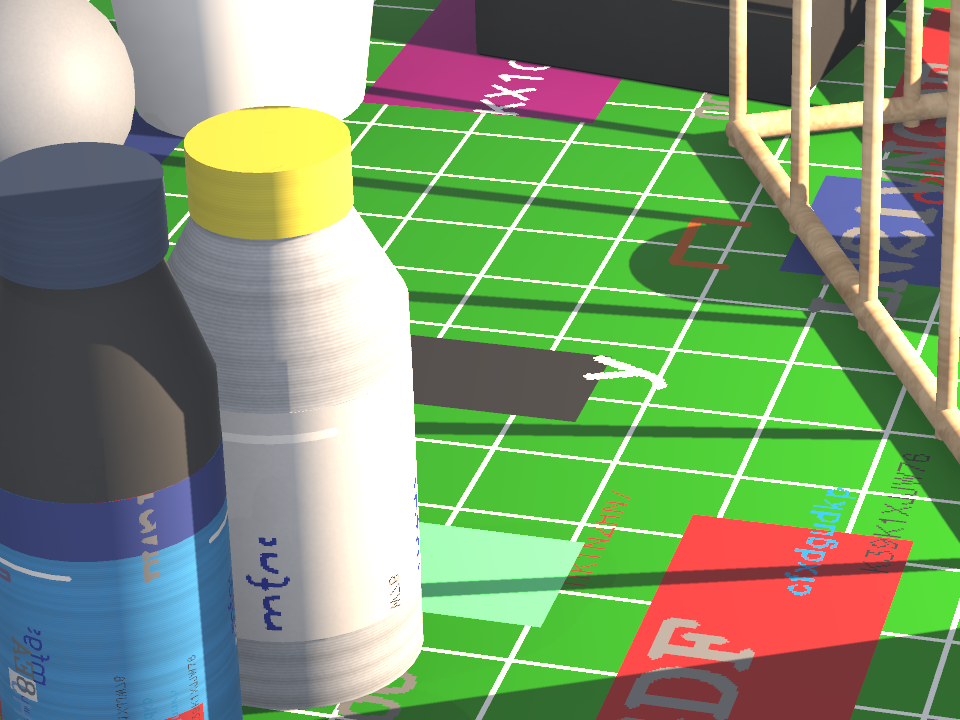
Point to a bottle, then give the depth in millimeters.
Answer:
(305,406), 610 millimeters

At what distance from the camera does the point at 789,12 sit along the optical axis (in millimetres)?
876

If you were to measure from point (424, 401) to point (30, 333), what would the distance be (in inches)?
7.86

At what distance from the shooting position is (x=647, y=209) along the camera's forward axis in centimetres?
83.2

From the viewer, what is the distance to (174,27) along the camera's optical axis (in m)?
0.860

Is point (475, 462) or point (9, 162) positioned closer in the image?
point (9, 162)

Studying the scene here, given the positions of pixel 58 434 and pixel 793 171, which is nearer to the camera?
pixel 58 434

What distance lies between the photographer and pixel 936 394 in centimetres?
72.1

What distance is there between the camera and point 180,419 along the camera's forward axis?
565 millimetres

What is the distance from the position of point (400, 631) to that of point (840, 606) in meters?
0.089

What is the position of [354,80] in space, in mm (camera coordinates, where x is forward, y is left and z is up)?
(886, 33, 73)

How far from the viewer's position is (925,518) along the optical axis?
2.281 ft

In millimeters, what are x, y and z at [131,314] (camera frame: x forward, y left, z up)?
(558, 57, 7)

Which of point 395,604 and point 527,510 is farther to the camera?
point 527,510

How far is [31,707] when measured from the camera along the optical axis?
58.7 centimetres

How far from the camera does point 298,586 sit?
0.626 m

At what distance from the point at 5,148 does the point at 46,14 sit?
34 millimetres

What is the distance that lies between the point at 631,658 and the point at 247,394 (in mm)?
97
